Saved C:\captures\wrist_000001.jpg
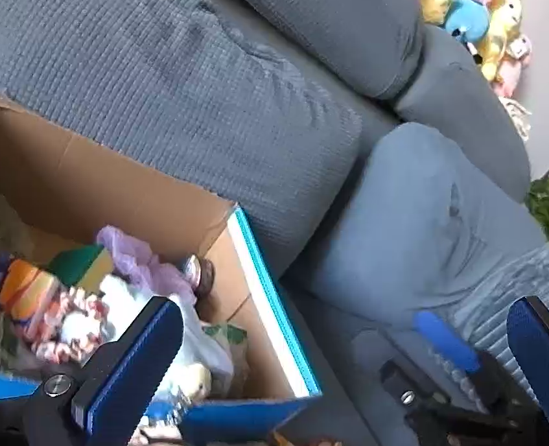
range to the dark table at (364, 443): 18.1 in.
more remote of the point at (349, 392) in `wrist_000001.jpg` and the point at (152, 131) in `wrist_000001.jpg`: The point at (349, 392) in `wrist_000001.jpg`.
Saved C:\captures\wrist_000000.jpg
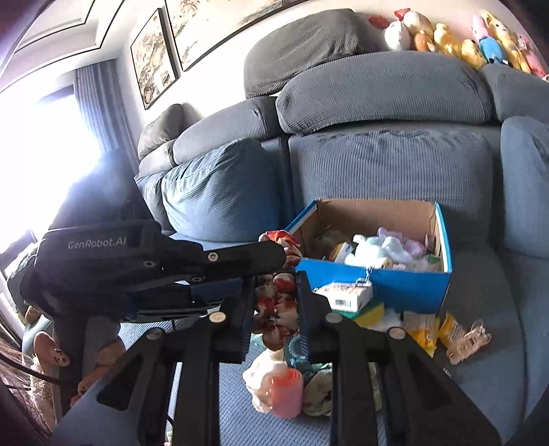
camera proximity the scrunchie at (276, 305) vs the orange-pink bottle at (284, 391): The scrunchie.
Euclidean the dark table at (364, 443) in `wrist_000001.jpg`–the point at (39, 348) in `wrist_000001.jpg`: 16.1 in.
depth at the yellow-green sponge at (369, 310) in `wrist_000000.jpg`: 9.6 in.
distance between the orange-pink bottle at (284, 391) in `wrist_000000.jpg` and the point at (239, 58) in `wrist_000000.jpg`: 47.8 in.
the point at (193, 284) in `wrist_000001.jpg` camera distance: 17.2 in.
